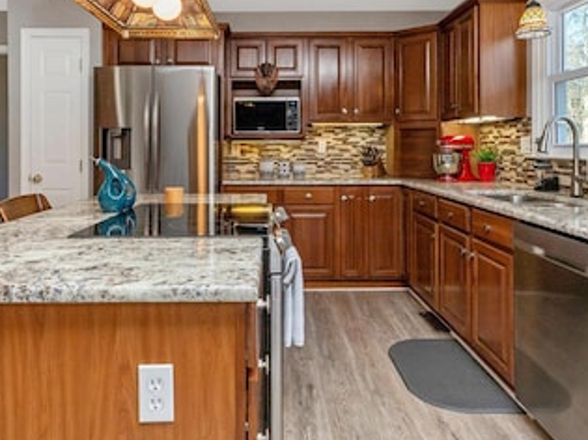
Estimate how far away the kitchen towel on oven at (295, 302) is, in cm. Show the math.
Edges: (292, 245), (294, 347)
Actual size ≈ 37.7 cm
Size in the image = sqrt((294 - 292)^2 + (347 - 245)^2) = 102 px
Focal length ≈ 510 px
Distance from the camera = focal length * actual size / size in the image = 510 * 37.7 / 102 = 188.5 cm
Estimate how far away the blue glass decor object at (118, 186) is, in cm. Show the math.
Edges: (104, 159), (104, 213)
Actual size ≈ 23.1 cm
Size in the image = 213 - 159 = 54 px
Distance from the camera = focal length * actual size / size in the image = 510 * 23.1 / 54 = 218.2 cm
